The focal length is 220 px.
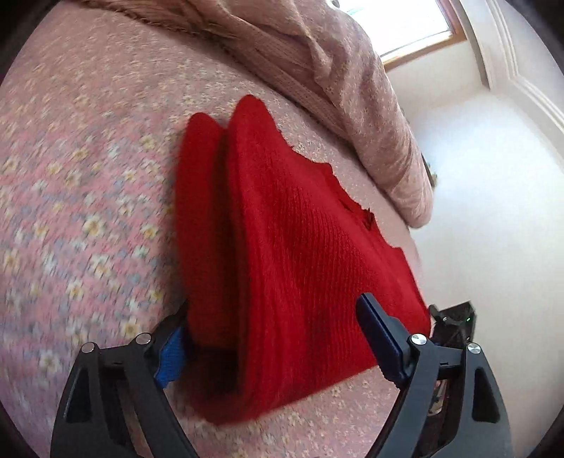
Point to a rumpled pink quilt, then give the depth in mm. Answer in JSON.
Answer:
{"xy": [317, 53], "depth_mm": 204}

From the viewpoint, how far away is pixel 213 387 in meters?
0.08

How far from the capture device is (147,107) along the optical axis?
0.368 feet

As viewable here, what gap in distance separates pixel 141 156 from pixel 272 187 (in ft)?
0.28

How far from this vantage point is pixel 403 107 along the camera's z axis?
2.05m

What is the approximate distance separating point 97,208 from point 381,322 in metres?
0.15

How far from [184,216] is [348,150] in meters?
0.44

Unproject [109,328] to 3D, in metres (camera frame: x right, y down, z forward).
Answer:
(-0.074, 0.040, 0.064)

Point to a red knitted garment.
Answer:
[293,254]

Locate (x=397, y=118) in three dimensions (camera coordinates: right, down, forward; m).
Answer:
(0.236, -0.240, 0.345)

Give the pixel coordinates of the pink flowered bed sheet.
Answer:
(81, 197)

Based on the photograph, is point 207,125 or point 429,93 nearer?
point 207,125

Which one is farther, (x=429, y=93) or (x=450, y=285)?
(x=429, y=93)

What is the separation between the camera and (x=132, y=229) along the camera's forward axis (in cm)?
9.0

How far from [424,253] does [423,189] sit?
4.017 ft

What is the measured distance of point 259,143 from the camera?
134 millimetres

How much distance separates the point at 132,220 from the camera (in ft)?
0.30

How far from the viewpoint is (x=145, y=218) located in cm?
9.8

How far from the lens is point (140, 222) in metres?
0.10

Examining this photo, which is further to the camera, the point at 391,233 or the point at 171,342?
the point at 391,233
